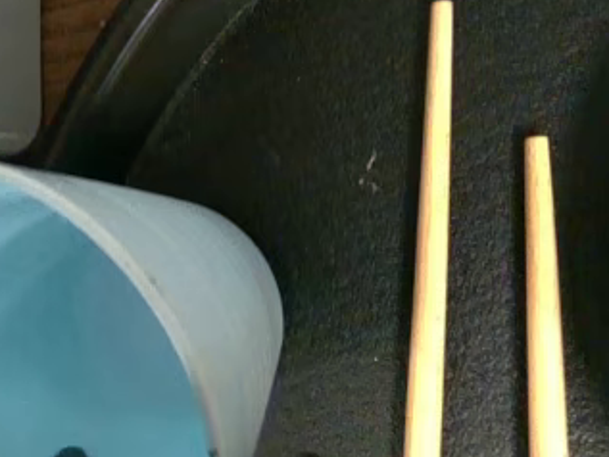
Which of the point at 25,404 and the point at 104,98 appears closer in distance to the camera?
the point at 25,404

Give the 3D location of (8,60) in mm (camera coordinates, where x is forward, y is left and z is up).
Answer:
(162, 81, 47)

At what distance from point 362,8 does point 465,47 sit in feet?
0.08

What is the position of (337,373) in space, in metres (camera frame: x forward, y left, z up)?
(0.154, -0.007, -0.035)

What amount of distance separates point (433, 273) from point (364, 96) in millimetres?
44

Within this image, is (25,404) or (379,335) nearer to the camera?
(25,404)

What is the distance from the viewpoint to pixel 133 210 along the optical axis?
89 mm

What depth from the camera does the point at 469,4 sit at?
0.15 m

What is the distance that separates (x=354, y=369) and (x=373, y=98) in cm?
6.4

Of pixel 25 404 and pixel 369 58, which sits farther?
pixel 369 58

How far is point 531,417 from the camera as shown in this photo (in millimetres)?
144

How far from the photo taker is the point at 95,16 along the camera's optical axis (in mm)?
168

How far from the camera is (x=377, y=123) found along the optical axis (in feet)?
0.50

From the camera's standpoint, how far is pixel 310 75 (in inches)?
6.09

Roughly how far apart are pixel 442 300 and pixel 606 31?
6.4 cm

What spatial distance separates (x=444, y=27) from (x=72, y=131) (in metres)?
0.09

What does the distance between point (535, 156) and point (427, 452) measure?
0.228ft

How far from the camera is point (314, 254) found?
0.509 feet

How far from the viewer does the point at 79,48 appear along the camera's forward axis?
6.67 inches

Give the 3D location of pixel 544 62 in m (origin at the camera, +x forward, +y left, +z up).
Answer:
(0.144, -0.049, 0.035)

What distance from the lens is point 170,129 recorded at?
16.3 cm
